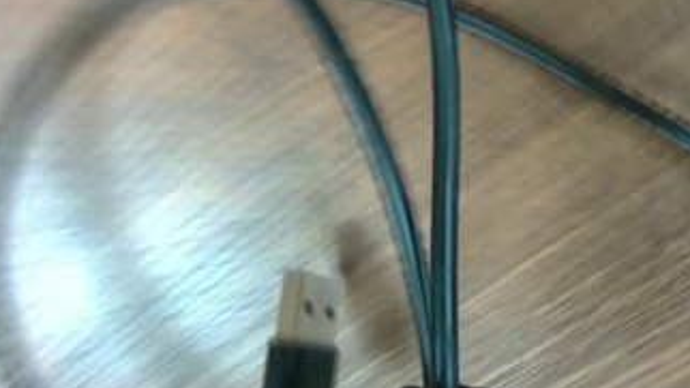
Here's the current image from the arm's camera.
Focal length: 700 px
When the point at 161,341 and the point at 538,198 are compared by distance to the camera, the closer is the point at 538,198.
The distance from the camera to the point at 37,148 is 14.9 cm.
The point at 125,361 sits 15.6 cm from the camera.
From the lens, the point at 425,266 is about 13.3 cm away.
